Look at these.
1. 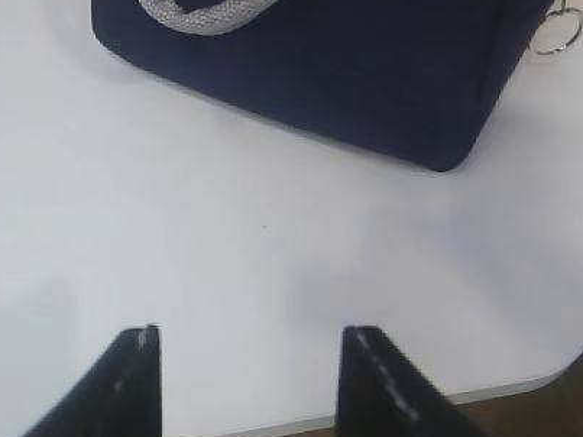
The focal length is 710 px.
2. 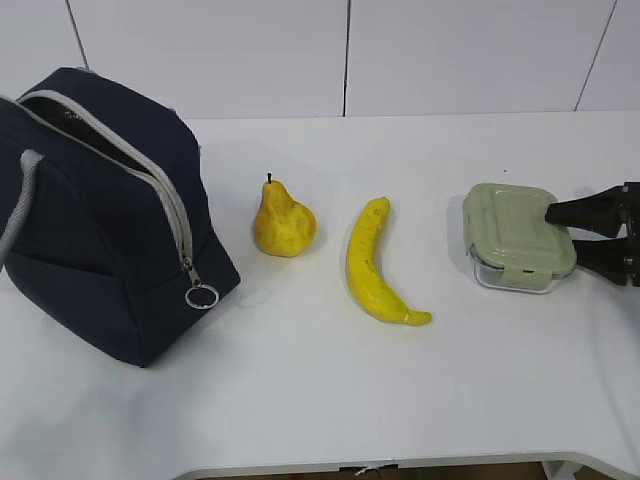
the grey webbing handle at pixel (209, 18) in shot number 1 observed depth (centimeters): 27.7
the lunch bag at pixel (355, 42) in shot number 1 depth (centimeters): 30.8
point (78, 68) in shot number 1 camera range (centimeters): 37.3
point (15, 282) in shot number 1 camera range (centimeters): 31.0
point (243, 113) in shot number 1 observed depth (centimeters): 36.9
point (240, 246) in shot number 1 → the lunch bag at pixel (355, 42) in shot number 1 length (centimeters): 10.5
